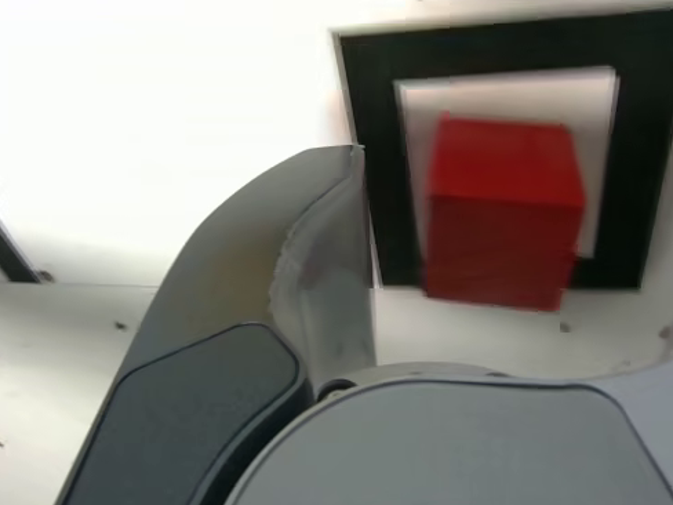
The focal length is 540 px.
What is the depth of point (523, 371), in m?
0.24
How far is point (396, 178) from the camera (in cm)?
18.6
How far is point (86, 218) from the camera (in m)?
0.23
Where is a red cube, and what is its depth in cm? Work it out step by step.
Pixel: (506, 196)
Edges: (430, 206), (581, 220)
Apparent size = sqrt((581 - 430)^2 + (220 - 206)^2) = 152 px
Actual size ≈ 3.8 cm
Distance = focal length * actual size / apparent size = 540 * 3.8 / 152 = 13.5 cm
